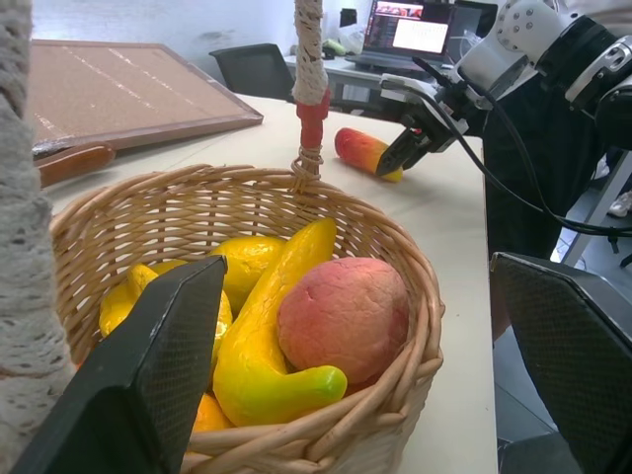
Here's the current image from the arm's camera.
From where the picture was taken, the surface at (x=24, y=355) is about 7 centimeters away.
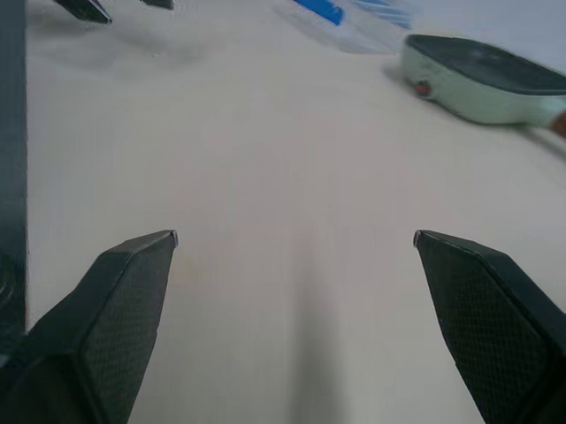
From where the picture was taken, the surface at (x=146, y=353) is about 8 centimeters away.
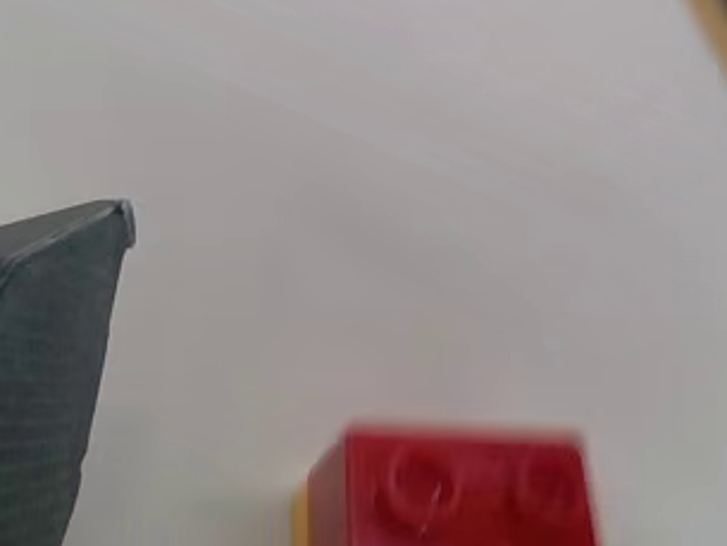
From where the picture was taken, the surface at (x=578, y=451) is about 13 centimeters away.
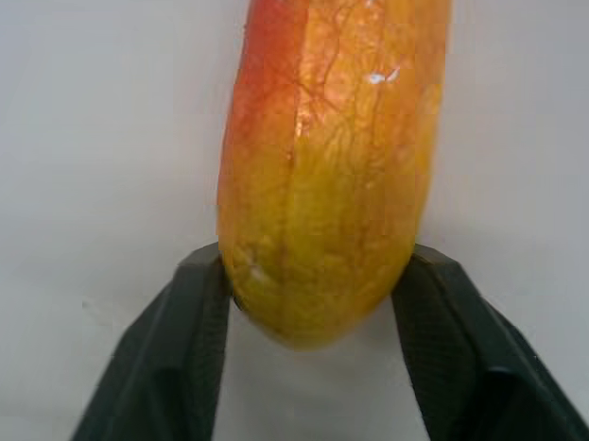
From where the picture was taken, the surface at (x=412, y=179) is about 7 centimeters away.
